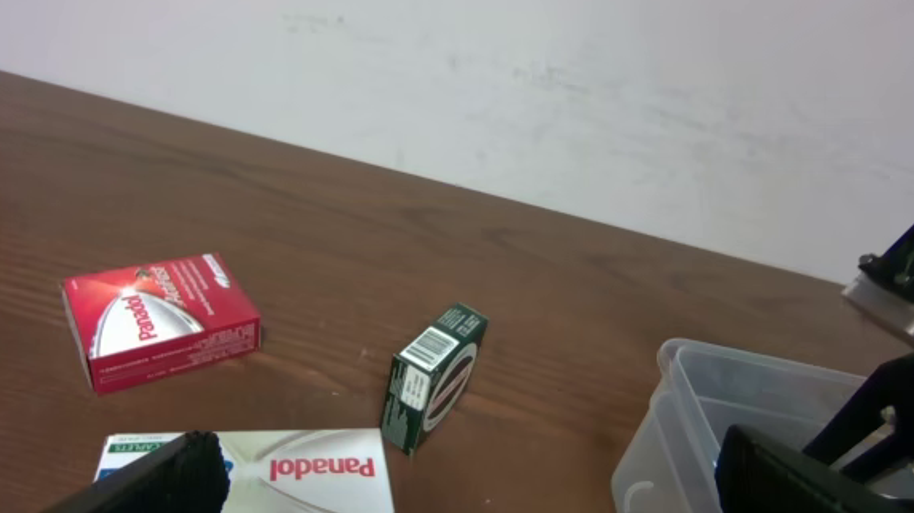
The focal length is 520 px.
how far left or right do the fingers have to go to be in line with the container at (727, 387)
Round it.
Right 14 cm

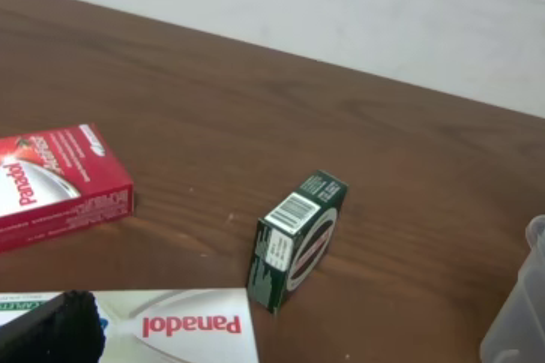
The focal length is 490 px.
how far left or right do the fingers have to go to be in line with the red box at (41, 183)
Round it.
Left 17 cm

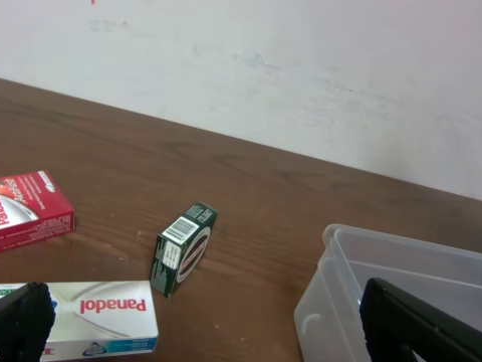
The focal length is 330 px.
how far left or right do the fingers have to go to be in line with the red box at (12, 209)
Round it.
Left 17 cm

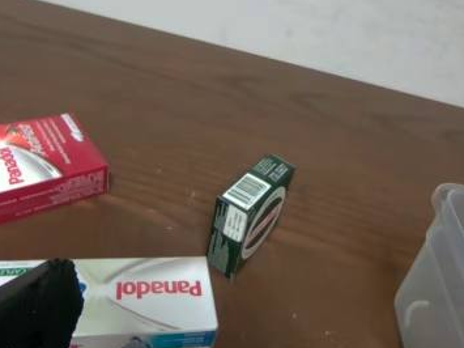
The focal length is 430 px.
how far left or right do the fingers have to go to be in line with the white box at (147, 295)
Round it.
Left 7 cm

